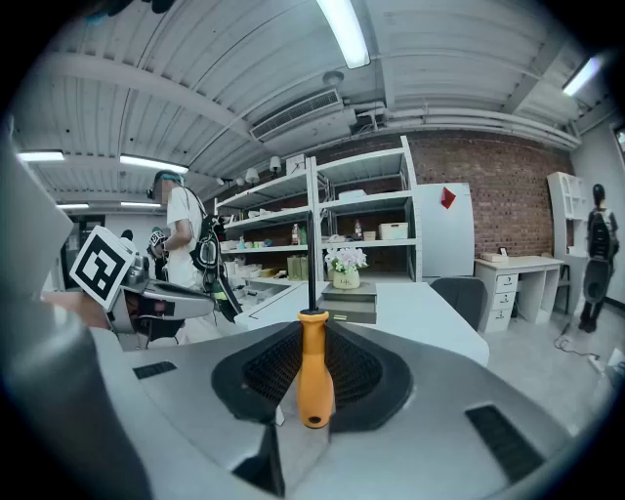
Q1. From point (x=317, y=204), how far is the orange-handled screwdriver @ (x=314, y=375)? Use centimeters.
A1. 152.4 centimeters

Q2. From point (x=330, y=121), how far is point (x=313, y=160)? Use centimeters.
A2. 65.7 centimeters

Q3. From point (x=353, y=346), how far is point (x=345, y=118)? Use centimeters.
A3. 220.1 centimeters

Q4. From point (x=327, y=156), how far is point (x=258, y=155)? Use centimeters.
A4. 148.7 centimeters

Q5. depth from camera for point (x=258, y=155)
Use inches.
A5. 100.9 inches

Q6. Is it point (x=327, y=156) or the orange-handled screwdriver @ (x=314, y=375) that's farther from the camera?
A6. point (x=327, y=156)

